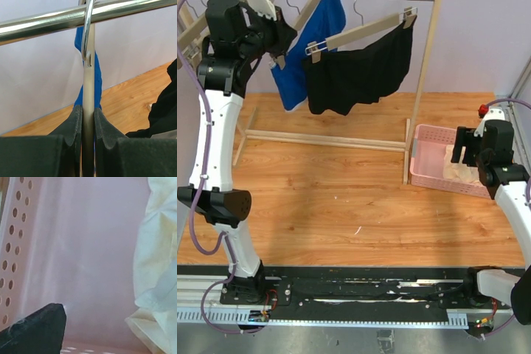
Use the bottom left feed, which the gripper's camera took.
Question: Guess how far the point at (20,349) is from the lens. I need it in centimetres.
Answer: 11.1cm

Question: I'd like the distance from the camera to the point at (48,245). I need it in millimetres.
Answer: 353mm

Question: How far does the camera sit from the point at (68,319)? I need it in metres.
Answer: 0.340m

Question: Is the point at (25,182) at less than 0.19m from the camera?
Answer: no

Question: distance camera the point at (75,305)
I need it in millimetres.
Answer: 340mm

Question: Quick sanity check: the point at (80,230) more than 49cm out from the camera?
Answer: no

